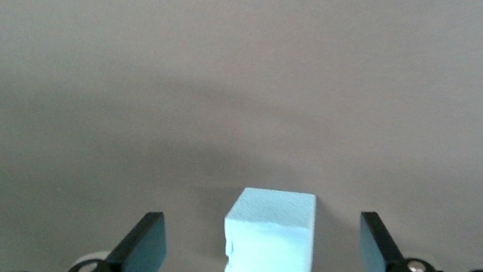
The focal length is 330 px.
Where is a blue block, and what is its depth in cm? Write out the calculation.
Location: (269, 261)
Opposite edges: (226, 244), (312, 254)
Apparent size = sqrt((312 - 226)^2 + (254 - 244)^2) = 87 px
Actual size: about 6.0 cm
Depth = focal length * actual size / apparent size = 330 * 6.0 / 87 = 22.8 cm
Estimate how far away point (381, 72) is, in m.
0.25
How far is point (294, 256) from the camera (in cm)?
22.2
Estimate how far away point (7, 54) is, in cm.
29.0
